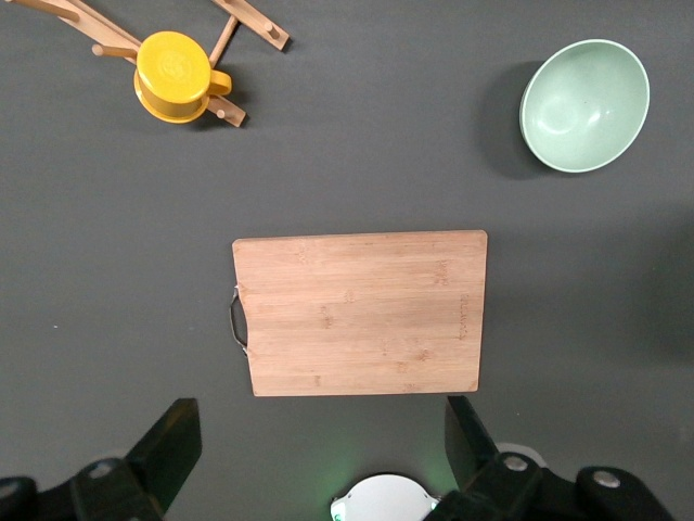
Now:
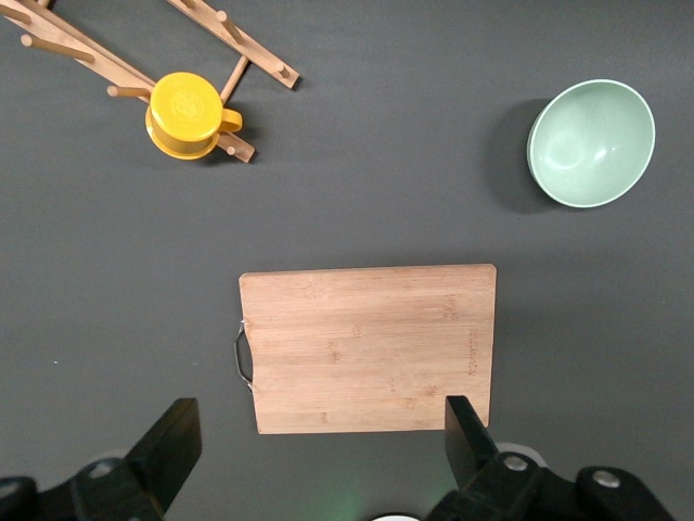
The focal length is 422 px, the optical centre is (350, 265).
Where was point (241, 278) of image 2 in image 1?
[234, 243]
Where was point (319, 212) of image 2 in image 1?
[311, 177]
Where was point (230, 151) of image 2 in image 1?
[220, 114]
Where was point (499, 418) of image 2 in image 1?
[488, 382]
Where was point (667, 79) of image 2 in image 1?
[666, 39]
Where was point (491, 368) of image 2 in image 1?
[482, 333]
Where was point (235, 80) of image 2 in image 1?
[225, 42]
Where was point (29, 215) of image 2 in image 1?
[23, 180]
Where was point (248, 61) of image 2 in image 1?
[237, 21]
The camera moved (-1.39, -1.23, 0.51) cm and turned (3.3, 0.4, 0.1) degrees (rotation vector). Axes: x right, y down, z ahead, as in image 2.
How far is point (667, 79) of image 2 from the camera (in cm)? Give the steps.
Match in image 1: (666, 39)
Lens distortion: small
With the camera's turn undone = (666, 39) rotated by (-3.3, -0.4, -0.1) degrees = (652, 70)
Parallax in x = 652 - 667 = -15 px
Pixels from centre = 652 - 350 = 302 px
Depth = (focal length · move right - pixels from centre · move ahead) / parallax = (422 · (-1.39) - 302 · 0.51) / (-15) = (-586.58 - 154.02) / (-15) = -740.6 / (-15) = 49.4 cm
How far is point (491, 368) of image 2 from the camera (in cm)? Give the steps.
Match in image 1: (482, 333)
Lens distortion: small
With the camera's turn undone = (482, 333) rotated by (-3.3, -0.4, -0.1) degrees = (480, 358)
Parallax in x = 480 - 491 = -11 px
Pixels from centre = 480 - 350 = 130 px
Depth = (focal length · move right - pixels from centre · move ahead) / parallax = (422 · (-1.39) - 130 · 0.51) / (-11) = (-586.58 - 66.3) / (-11) = -652.88 / (-11) = 59.4 cm
